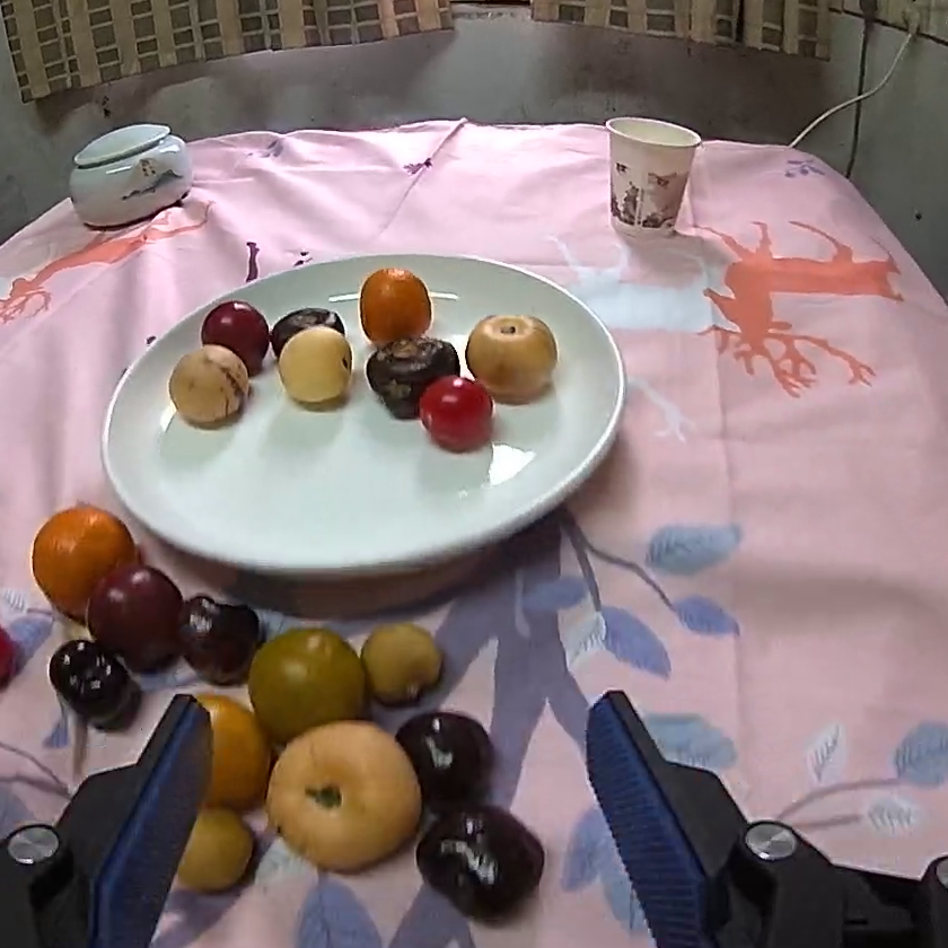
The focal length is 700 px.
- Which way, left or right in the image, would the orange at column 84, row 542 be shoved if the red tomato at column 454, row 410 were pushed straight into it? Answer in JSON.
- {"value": "left"}
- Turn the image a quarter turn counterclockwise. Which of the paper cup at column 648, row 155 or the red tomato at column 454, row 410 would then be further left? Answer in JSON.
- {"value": "the paper cup"}
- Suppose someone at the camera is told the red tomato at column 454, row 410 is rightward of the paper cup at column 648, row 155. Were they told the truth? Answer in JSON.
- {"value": "no"}
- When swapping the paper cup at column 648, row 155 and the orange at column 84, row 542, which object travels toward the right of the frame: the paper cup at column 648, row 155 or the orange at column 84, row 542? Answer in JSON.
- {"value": "the orange"}
